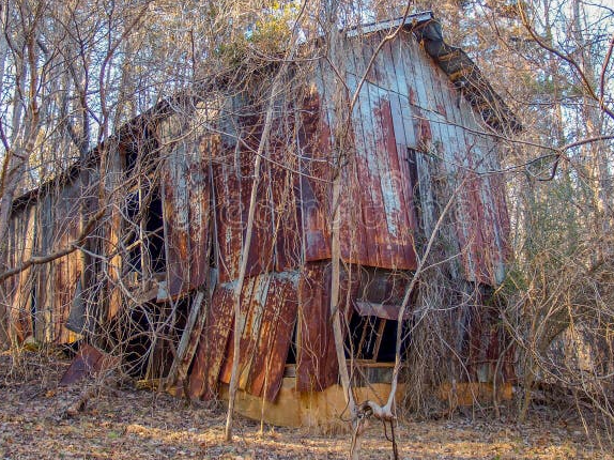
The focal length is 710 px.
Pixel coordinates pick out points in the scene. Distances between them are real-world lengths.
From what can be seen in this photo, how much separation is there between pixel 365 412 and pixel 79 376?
18.0 feet

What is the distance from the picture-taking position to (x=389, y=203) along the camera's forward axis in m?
10.7

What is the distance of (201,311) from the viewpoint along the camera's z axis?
1136 cm

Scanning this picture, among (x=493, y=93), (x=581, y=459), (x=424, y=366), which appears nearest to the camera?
(x=581, y=459)

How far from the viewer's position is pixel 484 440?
9.90 metres

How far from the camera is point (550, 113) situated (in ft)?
52.3

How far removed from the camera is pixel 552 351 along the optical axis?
11.5m

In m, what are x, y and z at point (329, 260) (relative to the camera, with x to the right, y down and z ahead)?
(0.32, 0.42, 9.92)

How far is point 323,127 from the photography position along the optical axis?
33.9 ft

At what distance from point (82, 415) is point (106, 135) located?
3.71 metres

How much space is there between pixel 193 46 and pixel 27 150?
2814 mm

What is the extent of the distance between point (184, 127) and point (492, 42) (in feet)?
27.6

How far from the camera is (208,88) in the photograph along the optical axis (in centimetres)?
1096

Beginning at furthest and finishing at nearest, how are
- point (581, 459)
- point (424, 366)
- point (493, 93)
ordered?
1. point (493, 93)
2. point (424, 366)
3. point (581, 459)

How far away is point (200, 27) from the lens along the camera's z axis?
1128 cm

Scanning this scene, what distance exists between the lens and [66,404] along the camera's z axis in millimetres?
9694

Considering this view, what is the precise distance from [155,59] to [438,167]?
5019 millimetres

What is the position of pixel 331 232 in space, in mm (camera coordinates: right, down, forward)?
(328, 34, 9607)

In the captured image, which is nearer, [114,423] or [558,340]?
[114,423]

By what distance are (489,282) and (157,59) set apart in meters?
6.74

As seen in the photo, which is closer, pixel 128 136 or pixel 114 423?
pixel 114 423

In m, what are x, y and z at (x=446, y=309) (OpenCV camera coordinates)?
(2.10, 1.20, 10.66)

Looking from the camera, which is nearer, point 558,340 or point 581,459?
point 581,459
